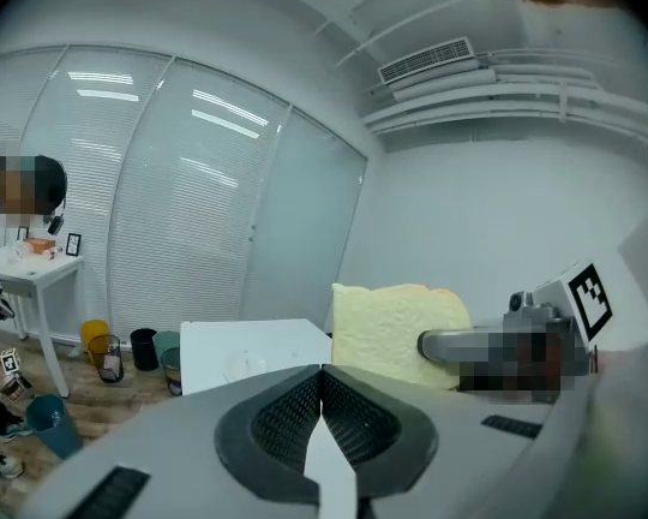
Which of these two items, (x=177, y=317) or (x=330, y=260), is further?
(x=330, y=260)

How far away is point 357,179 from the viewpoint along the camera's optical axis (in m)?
1.941

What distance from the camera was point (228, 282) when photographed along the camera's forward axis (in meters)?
1.356

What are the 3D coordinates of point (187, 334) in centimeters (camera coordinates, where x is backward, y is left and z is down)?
(-48.6, 45.7, 24.5)

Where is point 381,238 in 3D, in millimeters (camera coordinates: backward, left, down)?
(-1929, -619, -232)

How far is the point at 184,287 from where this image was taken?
45.20 inches

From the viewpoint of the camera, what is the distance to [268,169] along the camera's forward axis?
1370 mm

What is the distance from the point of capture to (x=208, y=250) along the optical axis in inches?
48.02

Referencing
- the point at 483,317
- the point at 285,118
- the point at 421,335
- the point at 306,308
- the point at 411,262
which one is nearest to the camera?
the point at 421,335

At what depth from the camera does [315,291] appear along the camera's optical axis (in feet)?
6.267

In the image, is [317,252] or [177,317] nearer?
[177,317]

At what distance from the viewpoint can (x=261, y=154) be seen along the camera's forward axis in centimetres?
130.5

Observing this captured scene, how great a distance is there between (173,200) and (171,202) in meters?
0.023

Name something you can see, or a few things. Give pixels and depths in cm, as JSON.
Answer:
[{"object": "plate", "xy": [247, 358], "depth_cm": 47.7}]

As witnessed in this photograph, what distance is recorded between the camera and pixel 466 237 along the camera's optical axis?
1317 millimetres

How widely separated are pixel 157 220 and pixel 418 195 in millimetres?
2232

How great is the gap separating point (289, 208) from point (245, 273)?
677 millimetres

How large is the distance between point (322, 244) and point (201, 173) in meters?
1.229
